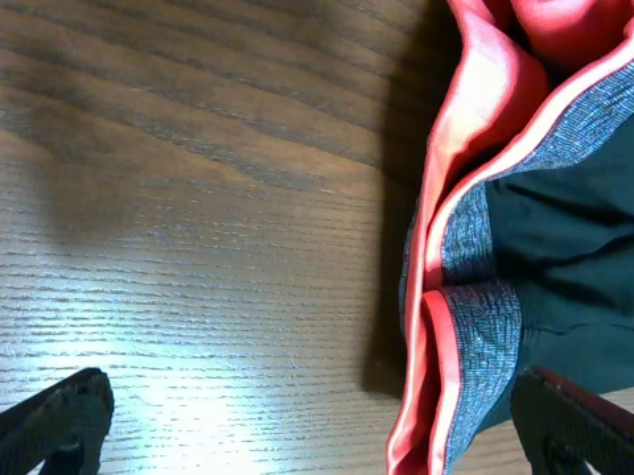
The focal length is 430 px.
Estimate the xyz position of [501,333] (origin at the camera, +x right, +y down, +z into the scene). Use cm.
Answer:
(8.1, 4.2, 18.9)

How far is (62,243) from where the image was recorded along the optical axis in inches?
6.13

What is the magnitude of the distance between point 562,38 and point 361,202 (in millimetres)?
112

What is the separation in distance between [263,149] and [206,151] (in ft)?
0.08

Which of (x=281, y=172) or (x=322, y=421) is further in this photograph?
(x=322, y=421)

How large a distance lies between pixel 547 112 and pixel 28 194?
0.19 metres

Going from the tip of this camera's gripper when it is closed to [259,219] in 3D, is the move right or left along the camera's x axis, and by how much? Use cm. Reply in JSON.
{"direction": "left", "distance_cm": 2.3}

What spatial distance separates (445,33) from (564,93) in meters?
0.07

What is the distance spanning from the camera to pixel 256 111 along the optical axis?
173 mm

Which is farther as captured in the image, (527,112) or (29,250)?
(527,112)

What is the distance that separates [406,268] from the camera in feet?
0.59

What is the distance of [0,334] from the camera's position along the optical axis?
153 mm

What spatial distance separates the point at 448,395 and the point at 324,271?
0.07 m

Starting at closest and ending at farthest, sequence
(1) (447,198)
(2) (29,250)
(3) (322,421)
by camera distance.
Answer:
1. (2) (29,250)
2. (1) (447,198)
3. (3) (322,421)

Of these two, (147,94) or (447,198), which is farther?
(447,198)

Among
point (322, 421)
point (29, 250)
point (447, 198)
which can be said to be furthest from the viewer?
point (322, 421)

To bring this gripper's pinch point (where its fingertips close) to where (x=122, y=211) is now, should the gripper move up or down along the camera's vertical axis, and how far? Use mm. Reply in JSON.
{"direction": "up", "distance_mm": 44}

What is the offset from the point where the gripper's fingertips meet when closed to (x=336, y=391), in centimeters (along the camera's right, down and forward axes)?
(1.1, 4.2, 11.7)

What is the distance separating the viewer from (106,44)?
15.0 centimetres

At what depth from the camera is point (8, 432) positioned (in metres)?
0.06

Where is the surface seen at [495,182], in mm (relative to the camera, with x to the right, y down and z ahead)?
(89, -27, 215)

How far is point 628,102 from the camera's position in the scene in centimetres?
18.0

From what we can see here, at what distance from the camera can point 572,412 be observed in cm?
7.5

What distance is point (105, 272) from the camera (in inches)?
6.42

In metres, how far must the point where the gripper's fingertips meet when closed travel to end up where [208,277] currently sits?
0.10

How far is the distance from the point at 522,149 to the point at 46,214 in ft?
0.58

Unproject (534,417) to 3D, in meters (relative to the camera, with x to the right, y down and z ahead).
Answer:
(0.044, 0.037, 0.087)
